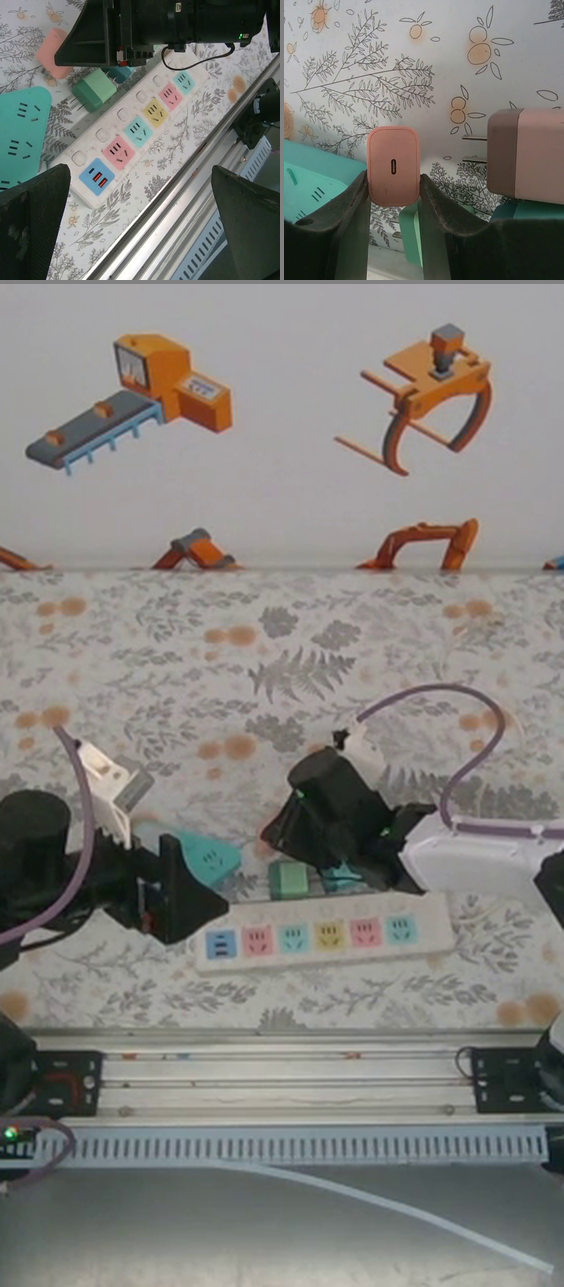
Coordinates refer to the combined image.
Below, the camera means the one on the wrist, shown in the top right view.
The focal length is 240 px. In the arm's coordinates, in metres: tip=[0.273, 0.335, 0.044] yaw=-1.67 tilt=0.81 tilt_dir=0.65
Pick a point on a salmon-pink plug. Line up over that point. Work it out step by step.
Salmon-pink plug: at (393, 165)
Going straight down, the gripper lands at: (422, 163)
Gap right in the image ~ 0.010 m (measured in the arm's xy plane; from this camera angle, the point appears left of the landing spot)
Gap up in the image ~ 0.016 m
Image right, in the arm's axes = (cos(yaw), sin(yaw)) = (cos(-1.67), sin(-1.67)) = (-0.099, -0.995)
Image up, in the arm's axes = (-sin(yaw), cos(yaw)) = (0.995, -0.099)
Move = gap right * image right + gap up * image up = 0.010 * (-0.099, -0.995) + 0.016 * (0.995, -0.099) = (0.015, -0.012) m
New position = tip + move = (0.273, 0.335) + (0.015, -0.012) = (0.288, 0.323) m
Length of the move = sqrt(0.015**2 + (-0.012)**2) = 0.019 m
Lined up before the move (within 0.02 m)? 0.019 < 0.02, so yes
